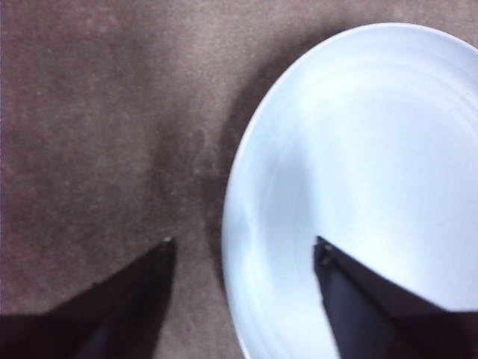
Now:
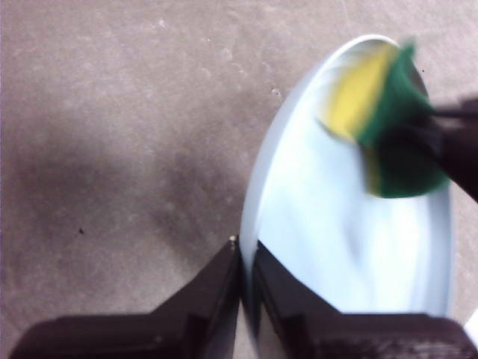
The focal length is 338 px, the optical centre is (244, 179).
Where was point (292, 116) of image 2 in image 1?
moved
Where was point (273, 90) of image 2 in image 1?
out of view
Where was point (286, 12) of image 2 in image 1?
out of view
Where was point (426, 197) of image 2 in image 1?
out of view
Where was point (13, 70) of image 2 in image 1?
out of view
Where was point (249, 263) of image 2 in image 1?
on the gripper
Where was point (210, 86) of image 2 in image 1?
out of view
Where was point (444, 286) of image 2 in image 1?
out of view
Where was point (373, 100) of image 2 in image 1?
out of view
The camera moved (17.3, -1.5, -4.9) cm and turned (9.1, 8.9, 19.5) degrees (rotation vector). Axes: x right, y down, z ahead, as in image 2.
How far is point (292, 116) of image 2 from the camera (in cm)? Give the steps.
In image 1: it moved, so can't triangulate
Estimated depth ≈ 13.0 cm
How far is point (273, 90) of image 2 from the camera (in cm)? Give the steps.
In image 1: out of view, so can't triangulate
Estimated depth ≈ 36.3 cm
